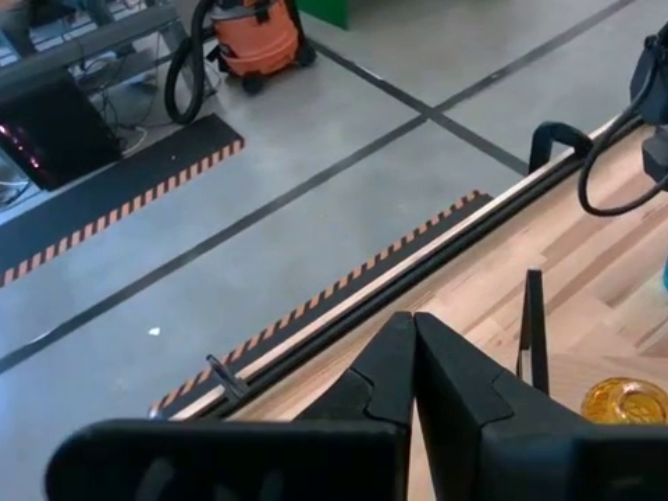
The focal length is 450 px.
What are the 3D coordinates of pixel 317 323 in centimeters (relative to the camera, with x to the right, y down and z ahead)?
(-1.9, 9.2, 57.3)

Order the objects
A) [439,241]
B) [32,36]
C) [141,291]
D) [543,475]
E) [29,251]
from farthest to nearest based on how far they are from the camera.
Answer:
[32,36] → [29,251] → [141,291] → [439,241] → [543,475]

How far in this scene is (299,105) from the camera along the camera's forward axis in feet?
8.76

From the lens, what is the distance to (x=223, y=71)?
3.09m

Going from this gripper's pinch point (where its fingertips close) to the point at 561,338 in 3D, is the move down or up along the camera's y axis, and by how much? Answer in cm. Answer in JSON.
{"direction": "down", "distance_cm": 8.1}

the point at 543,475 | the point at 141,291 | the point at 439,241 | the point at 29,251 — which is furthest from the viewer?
the point at 29,251

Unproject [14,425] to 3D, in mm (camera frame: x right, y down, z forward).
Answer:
(-1125, 620, 1688)

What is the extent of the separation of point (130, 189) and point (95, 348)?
97.8cm

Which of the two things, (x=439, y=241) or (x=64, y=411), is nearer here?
(x=439, y=241)

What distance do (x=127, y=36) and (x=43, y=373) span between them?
1922 millimetres

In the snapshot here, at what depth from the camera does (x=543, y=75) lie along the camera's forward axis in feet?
7.65

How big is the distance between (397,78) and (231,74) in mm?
1141

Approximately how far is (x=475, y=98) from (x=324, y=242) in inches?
46.75

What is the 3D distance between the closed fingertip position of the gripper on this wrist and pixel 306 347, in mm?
461

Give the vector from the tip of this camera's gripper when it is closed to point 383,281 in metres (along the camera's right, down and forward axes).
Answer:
(0.046, 0.021, 0.483)

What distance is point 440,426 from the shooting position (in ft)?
0.26

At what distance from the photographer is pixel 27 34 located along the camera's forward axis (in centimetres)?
255.0

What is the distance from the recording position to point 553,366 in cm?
43.1

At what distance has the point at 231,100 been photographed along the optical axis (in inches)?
113.61

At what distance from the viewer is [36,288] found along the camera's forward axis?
84.23 inches

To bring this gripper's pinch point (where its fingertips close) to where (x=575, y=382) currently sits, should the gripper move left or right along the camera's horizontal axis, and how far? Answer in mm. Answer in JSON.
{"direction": "right", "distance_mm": 214}

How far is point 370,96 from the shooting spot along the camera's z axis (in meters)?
2.56

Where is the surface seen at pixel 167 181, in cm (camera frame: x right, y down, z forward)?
(-86.8, -36.2, 246.3)

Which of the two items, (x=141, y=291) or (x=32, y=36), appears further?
(x=32, y=36)

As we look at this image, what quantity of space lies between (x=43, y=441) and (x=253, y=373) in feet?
4.85

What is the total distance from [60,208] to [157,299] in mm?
1048

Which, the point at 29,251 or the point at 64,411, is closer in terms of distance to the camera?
the point at 64,411
